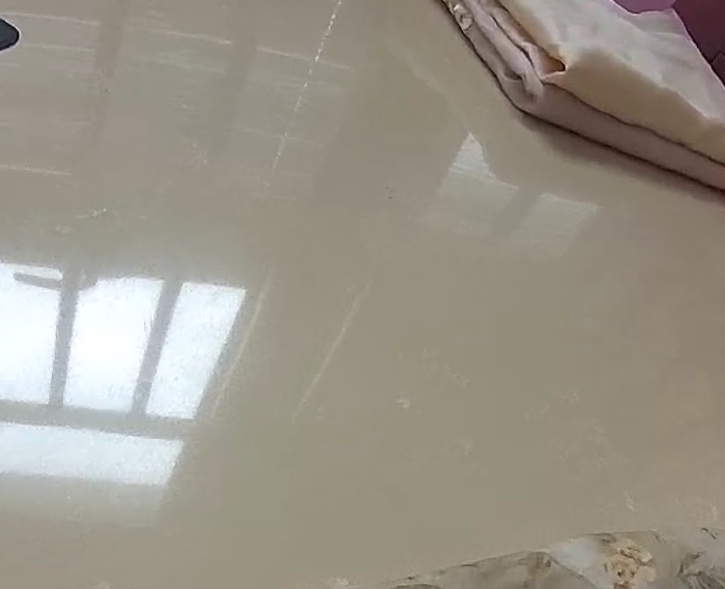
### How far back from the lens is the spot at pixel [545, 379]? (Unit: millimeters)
274

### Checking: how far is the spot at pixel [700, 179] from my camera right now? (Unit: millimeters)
470

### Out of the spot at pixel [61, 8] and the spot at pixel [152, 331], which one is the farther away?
spot at pixel [61, 8]

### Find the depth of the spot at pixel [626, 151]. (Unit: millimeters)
442

